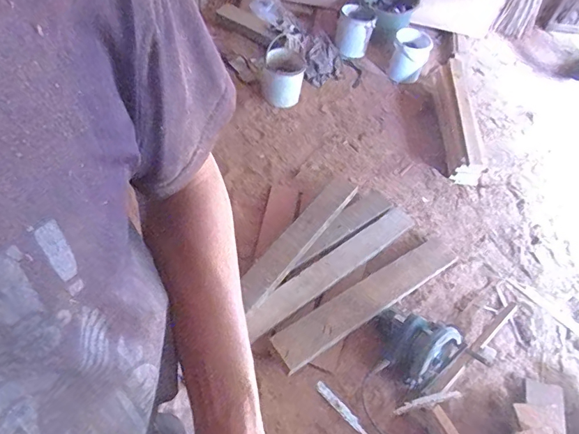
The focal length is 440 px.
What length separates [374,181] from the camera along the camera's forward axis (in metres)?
1.650

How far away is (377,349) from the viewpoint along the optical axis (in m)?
1.284

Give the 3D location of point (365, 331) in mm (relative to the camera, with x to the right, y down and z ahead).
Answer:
(229, 344, 1312)

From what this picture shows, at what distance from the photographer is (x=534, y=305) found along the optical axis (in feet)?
4.608

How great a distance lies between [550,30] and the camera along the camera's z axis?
1.859 meters

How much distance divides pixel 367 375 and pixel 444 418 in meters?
0.227

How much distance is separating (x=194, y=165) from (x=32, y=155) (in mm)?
191

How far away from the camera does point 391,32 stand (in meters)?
1.877

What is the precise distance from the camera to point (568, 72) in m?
1.787

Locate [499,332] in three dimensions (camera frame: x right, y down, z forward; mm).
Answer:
(650, 358, 1356)

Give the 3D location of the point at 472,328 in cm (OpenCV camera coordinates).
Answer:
(57.2, 34.7, 136.6)

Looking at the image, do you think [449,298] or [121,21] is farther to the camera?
[449,298]

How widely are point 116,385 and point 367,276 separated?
1173 millimetres

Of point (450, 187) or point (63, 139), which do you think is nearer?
point (63, 139)

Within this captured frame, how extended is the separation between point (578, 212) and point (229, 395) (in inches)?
63.55

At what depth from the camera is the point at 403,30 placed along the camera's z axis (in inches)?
71.64

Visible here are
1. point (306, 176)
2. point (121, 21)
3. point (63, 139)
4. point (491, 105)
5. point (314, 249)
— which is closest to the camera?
point (63, 139)

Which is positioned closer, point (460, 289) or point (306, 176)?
point (460, 289)

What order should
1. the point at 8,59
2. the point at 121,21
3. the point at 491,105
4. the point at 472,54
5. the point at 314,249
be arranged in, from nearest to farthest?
the point at 8,59 < the point at 121,21 < the point at 314,249 < the point at 491,105 < the point at 472,54

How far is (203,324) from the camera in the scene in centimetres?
36.7

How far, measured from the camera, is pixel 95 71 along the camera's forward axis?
0.690ft

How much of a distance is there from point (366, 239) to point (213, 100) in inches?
45.94

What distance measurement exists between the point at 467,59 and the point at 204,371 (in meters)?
1.992
